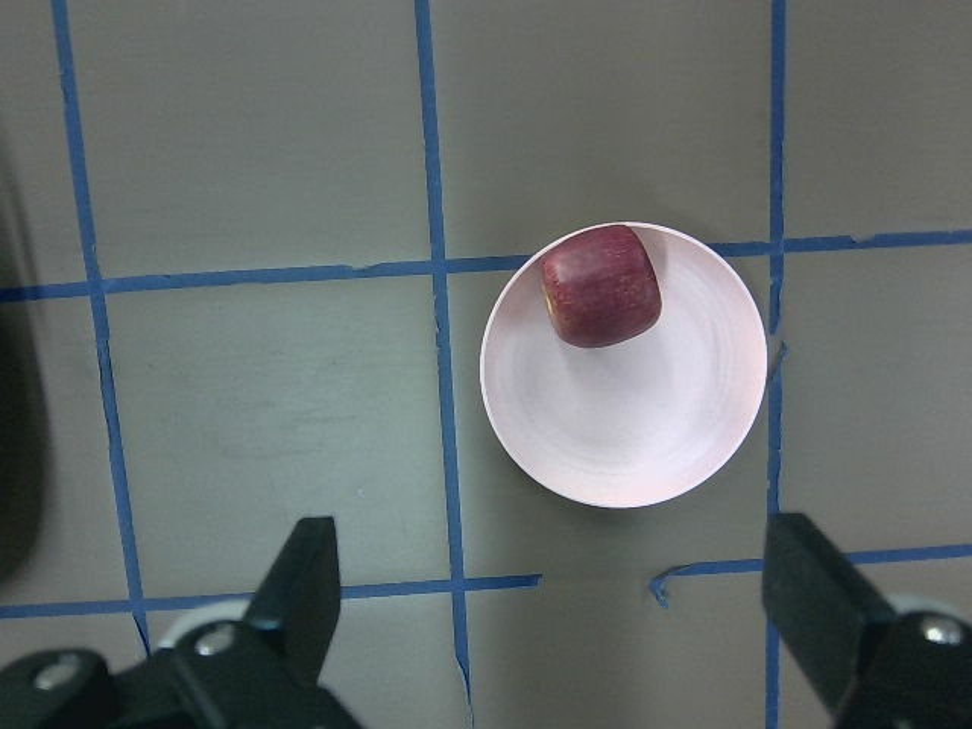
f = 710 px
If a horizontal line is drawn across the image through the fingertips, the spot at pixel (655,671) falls below it.
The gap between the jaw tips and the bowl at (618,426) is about 36.2 centimeters.
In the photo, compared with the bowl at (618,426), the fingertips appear lower.
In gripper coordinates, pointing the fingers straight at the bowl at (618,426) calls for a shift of 6.8 centimeters right and 8.0 centimeters down.
